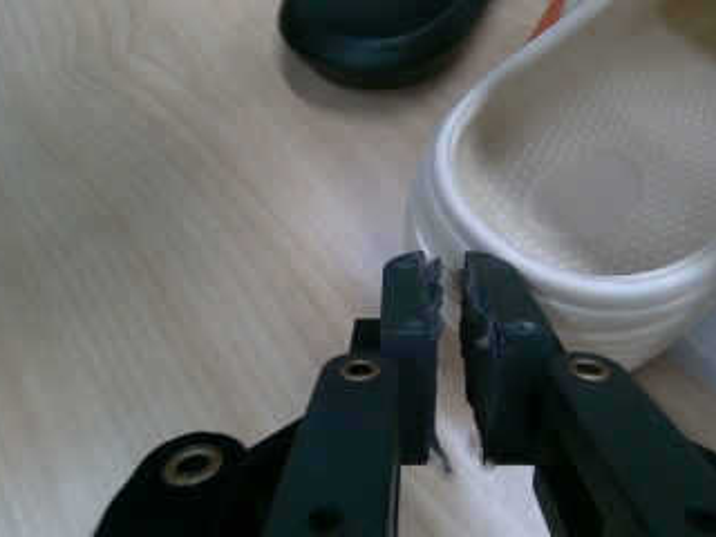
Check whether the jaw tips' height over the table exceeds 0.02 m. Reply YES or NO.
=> YES
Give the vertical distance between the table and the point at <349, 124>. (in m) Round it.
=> 0.00
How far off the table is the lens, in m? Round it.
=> 0.15
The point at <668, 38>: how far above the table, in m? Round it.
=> 0.03
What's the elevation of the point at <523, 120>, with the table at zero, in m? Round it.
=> 0.03
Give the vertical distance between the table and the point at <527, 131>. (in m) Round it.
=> 0.03
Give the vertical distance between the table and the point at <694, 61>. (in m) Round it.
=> 0.03
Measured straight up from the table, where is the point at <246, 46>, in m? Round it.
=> 0.00
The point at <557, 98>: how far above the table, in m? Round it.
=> 0.03
